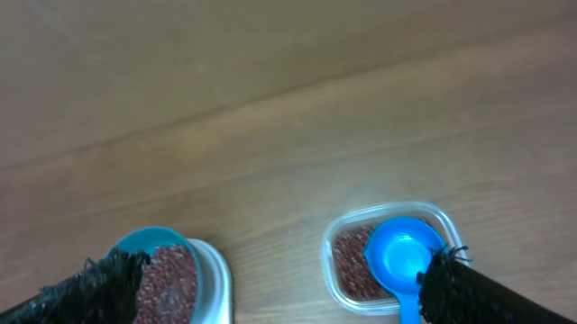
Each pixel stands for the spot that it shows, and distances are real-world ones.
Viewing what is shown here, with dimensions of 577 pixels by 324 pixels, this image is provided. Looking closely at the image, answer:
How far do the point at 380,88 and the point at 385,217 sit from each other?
0.838 feet

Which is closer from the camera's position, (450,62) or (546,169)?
(546,169)

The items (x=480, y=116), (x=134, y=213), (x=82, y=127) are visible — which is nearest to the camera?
(x=480, y=116)

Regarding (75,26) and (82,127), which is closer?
(75,26)

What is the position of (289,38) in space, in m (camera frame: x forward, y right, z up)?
(0.463, 0.006, 0.194)

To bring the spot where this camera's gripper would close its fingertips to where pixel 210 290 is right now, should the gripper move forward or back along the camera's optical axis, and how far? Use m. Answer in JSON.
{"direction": "forward", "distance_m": 0.295}

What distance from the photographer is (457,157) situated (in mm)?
438

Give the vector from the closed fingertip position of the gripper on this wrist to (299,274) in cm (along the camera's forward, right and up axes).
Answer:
(33.1, 2.0, -13.1)

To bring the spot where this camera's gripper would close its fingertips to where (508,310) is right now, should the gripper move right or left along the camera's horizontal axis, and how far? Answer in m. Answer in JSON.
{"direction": "right", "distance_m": 0.048}

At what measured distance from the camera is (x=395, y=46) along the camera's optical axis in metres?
0.50

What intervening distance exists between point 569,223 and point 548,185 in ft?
0.17

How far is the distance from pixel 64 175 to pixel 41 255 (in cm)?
16.8

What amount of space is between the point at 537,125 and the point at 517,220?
0.499 ft

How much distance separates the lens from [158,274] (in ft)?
1.38

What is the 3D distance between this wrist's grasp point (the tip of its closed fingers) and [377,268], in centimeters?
29.8

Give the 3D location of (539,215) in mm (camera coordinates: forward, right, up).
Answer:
(381, 334, -73)

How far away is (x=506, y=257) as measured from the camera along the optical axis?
37.1 cm

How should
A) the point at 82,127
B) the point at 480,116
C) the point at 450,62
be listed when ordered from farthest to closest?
the point at 82,127 > the point at 450,62 > the point at 480,116

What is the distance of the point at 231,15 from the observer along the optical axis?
41.7 cm

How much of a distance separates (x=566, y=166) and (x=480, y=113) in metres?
0.13

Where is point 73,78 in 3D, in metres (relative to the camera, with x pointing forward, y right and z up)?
(0.481, -0.353, 0.136)

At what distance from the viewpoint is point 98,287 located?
0.240 ft

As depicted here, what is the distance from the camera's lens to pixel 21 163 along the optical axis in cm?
67.5

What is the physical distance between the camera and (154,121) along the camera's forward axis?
0.60m

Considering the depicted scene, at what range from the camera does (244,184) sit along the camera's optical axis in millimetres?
510

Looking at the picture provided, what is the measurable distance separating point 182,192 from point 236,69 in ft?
0.79
